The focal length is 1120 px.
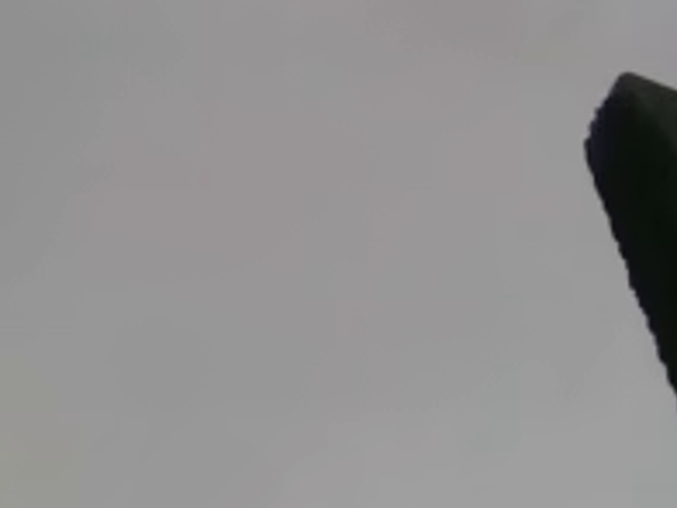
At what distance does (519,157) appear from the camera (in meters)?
0.359

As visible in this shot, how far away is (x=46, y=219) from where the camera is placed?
31.3cm

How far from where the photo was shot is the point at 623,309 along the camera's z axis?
32.1cm

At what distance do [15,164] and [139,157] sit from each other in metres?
0.038

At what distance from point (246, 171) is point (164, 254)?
1.70 inches

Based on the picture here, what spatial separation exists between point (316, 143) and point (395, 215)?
3.7 centimetres

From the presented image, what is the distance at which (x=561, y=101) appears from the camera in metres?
0.382

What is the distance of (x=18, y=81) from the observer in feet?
1.164

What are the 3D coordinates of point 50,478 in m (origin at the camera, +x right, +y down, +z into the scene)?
(-0.066, 0.052, 0.255)

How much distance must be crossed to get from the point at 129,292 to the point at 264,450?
2.30 inches

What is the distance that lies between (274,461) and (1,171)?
0.405 feet

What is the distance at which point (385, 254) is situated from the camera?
0.323 meters

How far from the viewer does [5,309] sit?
287 millimetres

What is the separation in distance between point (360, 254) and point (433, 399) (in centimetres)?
5.0

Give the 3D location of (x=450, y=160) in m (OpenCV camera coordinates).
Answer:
(0.032, -0.029, 0.355)

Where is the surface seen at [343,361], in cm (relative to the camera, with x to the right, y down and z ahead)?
(0.0, 2.7, 29.3)

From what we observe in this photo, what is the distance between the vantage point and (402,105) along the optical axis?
37.1cm

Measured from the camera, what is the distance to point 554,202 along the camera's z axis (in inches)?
13.65
